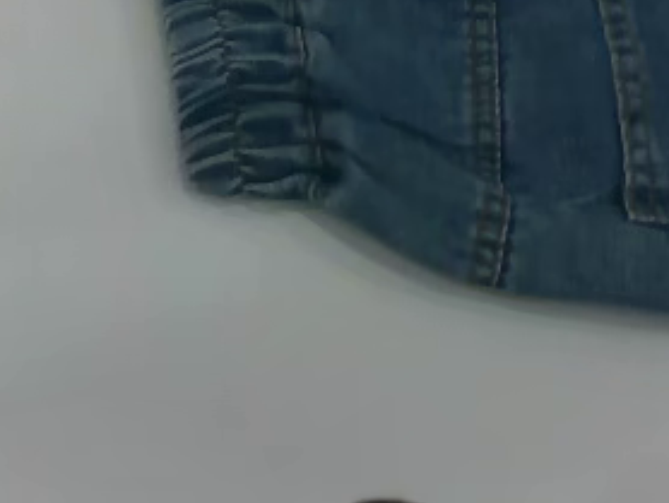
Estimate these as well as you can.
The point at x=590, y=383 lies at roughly 16.9 inches from the camera.
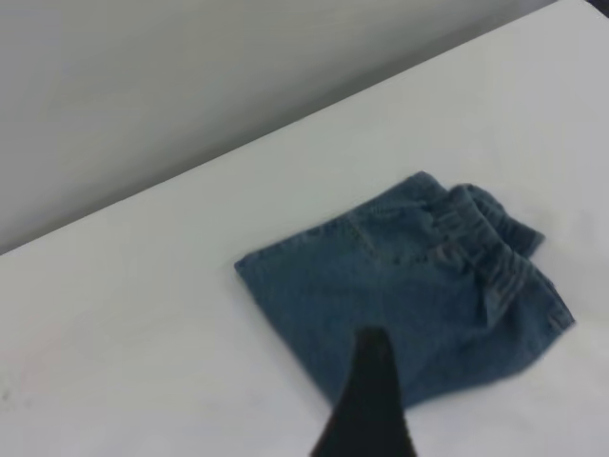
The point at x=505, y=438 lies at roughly 16.7 inches from the camera.
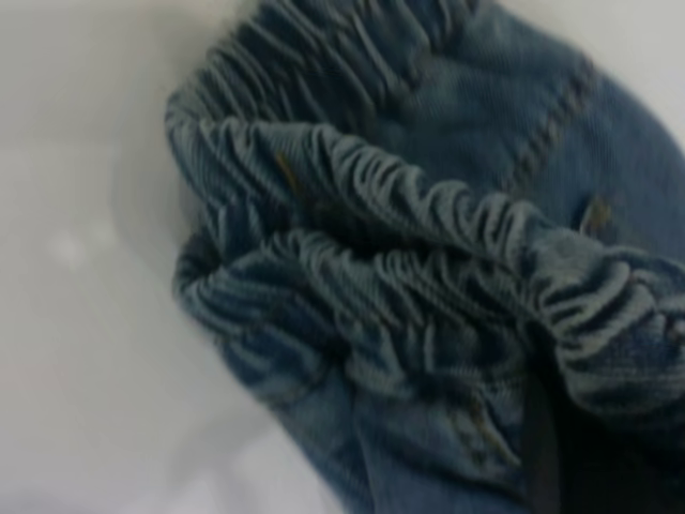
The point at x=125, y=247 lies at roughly 6.0 inches from the camera.
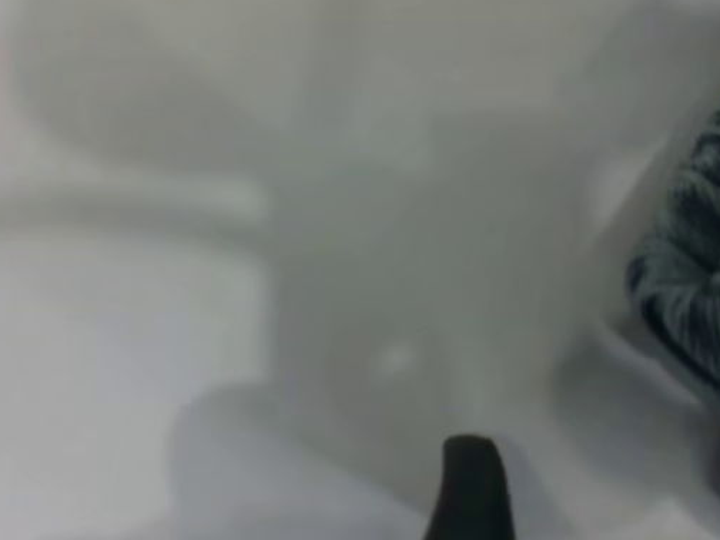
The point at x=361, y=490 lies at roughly 4.9 inches from the camera.
